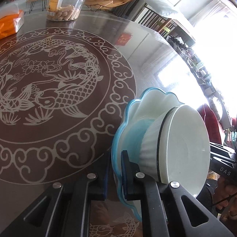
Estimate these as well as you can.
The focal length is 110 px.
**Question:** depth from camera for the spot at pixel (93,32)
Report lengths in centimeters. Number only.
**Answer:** 22.9

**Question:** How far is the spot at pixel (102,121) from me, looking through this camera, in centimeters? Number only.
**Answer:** 15.4

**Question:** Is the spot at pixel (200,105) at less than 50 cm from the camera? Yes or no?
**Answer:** Yes

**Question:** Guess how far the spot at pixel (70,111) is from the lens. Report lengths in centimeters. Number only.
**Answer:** 13.8

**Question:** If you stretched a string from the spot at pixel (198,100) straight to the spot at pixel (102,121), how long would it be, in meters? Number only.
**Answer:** 0.430

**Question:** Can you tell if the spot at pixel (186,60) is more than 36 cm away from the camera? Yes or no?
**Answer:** Yes

